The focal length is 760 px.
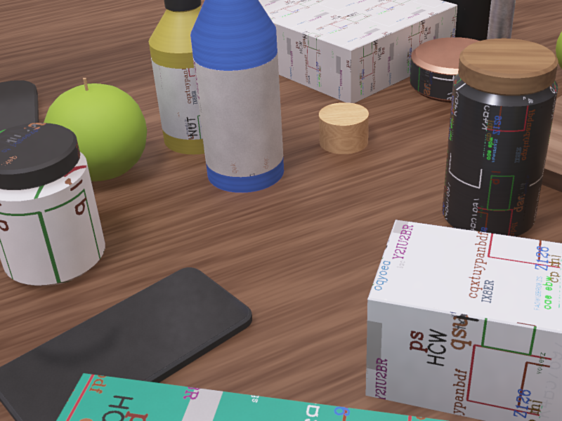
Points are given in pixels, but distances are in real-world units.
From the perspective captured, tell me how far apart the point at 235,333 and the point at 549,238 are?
0.776 feet

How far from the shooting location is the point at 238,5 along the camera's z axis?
0.537m

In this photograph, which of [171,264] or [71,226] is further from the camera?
[171,264]

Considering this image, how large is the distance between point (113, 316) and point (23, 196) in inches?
3.72

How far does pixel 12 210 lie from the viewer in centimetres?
48.0

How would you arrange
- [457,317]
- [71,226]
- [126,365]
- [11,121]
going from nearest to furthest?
1. [457,317]
2. [126,365]
3. [71,226]
4. [11,121]

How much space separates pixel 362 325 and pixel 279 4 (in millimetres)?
444

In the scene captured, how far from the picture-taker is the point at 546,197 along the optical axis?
58.2 centimetres

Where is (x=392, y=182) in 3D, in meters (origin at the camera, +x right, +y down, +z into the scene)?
(0.090, -0.023, 0.611)

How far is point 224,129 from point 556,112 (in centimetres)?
29.8

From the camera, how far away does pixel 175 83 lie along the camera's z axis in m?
0.627

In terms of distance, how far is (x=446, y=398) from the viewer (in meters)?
0.408

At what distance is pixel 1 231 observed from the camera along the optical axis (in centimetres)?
49.5

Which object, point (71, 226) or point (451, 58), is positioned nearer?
point (71, 226)

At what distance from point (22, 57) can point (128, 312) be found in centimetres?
49.6

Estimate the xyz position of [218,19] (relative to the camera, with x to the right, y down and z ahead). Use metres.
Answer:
(-0.045, -0.136, 0.539)

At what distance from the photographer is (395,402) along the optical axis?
0.423m

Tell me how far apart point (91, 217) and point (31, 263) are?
0.163ft

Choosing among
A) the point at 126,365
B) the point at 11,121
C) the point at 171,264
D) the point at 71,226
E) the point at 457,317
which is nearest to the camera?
the point at 457,317

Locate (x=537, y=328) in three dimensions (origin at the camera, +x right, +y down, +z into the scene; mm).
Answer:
(123, 56, 363)

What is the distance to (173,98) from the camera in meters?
0.636

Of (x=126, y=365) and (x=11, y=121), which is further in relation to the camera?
(x=11, y=121)

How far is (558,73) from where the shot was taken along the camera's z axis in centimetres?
76.3
